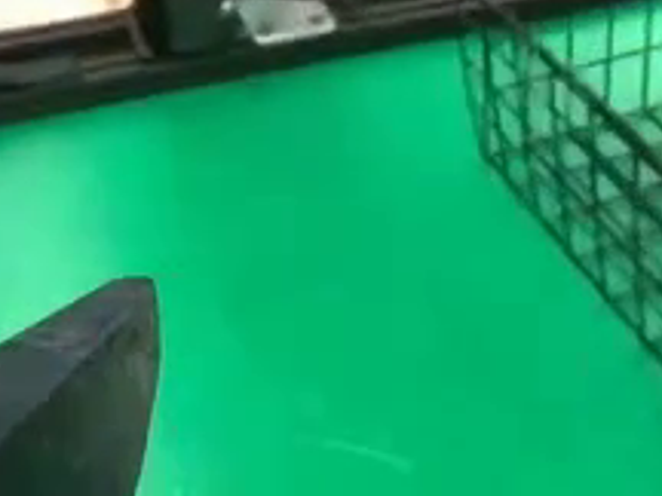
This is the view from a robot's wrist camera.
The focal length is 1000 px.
Looking at this photo, what's the depth of pixel (255, 84)? Reply in plain English.
Answer:
Approximately 577mm.
hey which is further back, pixel (360, 75) or pixel (124, 424)
Reply in plain English.
Answer:
Pixel (360, 75) is the farther one.
Pixel (280, 19) from pixel (516, 117), distance? Reply in plain English.
Answer:
Roughly 152mm.
distance from pixel (452, 148) to pixel (124, 424)? Reply in plain English.
Answer:
roughly 445mm
Say the depth of pixel (13, 139). Reply in plain English.
Answer:
Its depth is about 549mm.
Camera-to-pixel (280, 19) range? Reply in plain English.
Answer:
It's roughly 584mm from the lens.
distance pixel (255, 84) and pixel (360, 75)
Reply in plain English.
Answer:
That's roughly 61mm.
